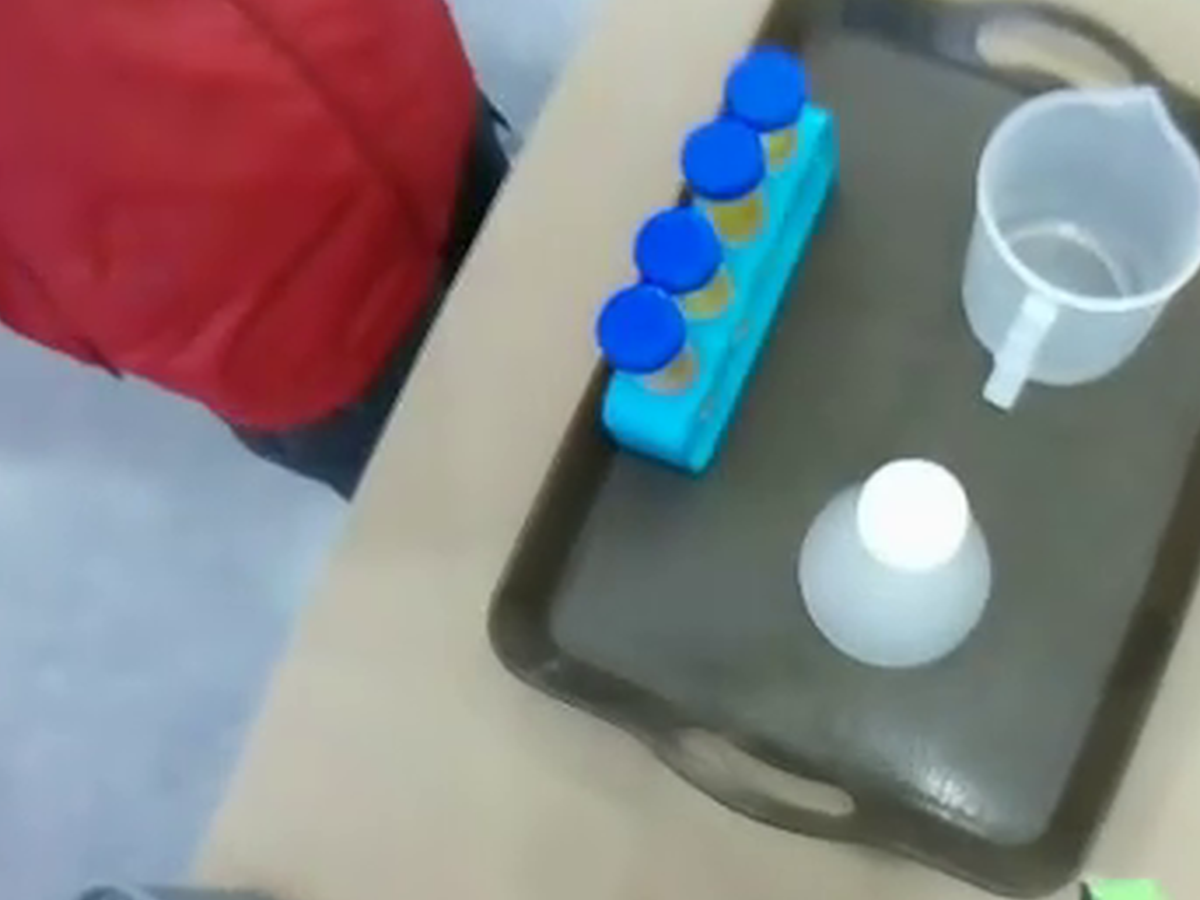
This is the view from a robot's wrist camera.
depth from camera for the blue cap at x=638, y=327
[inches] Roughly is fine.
19
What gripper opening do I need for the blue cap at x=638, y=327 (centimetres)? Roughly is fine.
3
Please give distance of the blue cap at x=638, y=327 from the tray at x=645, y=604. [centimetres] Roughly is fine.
15
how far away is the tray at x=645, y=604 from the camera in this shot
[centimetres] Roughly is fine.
59
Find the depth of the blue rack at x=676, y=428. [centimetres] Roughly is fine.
54
